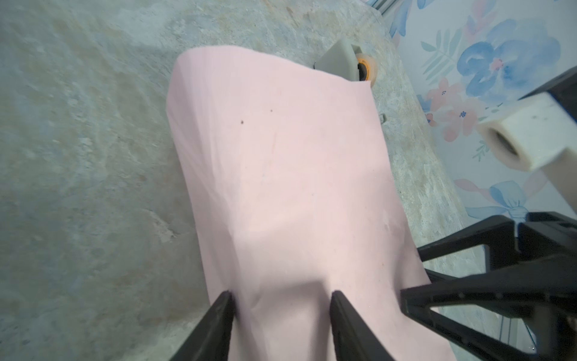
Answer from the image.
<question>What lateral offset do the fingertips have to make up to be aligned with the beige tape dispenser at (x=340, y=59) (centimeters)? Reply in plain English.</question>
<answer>For the beige tape dispenser at (x=340, y=59): 7 cm to the right.</answer>
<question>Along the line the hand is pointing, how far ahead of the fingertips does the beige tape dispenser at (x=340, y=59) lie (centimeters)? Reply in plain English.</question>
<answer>Estimated 23 cm.</answer>
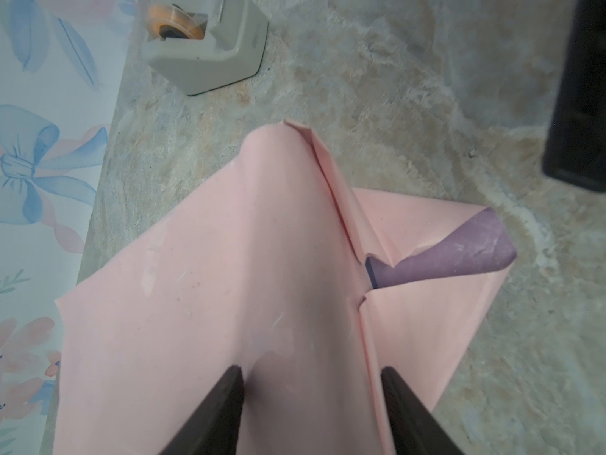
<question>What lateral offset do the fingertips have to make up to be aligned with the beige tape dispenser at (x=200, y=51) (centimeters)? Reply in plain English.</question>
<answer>For the beige tape dispenser at (x=200, y=51): 9 cm to the left.</answer>
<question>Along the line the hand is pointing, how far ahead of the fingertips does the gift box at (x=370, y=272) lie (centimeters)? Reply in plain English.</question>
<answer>Estimated 5 cm.</answer>
